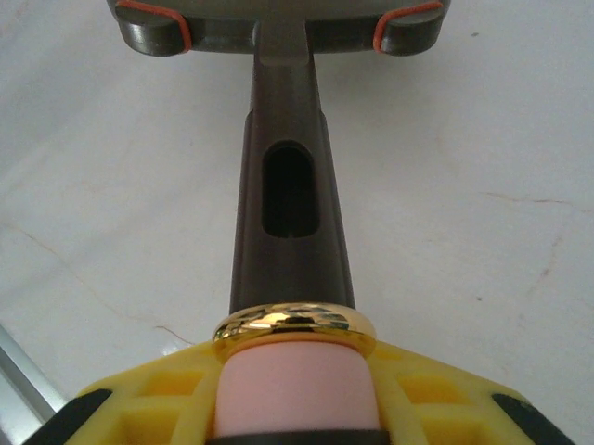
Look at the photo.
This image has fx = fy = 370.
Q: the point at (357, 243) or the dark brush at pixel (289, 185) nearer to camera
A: The dark brush at pixel (289, 185).
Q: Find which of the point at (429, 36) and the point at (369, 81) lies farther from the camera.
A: The point at (369, 81).
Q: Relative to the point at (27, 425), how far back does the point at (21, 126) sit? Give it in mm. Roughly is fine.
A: 76 mm.
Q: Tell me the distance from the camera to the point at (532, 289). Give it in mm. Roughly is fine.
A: 162 mm.
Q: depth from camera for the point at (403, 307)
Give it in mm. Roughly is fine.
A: 174 mm.
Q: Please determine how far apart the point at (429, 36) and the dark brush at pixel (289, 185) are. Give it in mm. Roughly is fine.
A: 91 mm.
